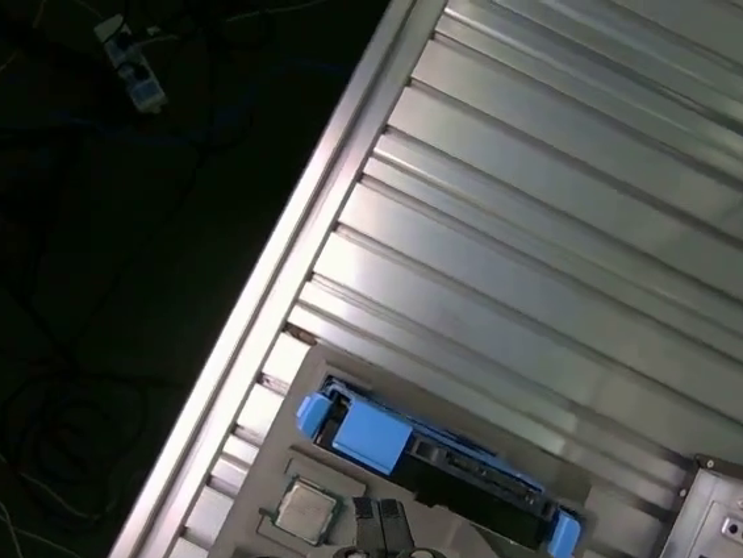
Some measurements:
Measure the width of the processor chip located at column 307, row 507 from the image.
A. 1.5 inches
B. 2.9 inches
A. 1.5 inches
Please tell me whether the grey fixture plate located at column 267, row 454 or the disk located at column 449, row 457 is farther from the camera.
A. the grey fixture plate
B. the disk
A. the grey fixture plate
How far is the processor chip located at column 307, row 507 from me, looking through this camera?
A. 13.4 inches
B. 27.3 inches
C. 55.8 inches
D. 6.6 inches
A. 13.4 inches
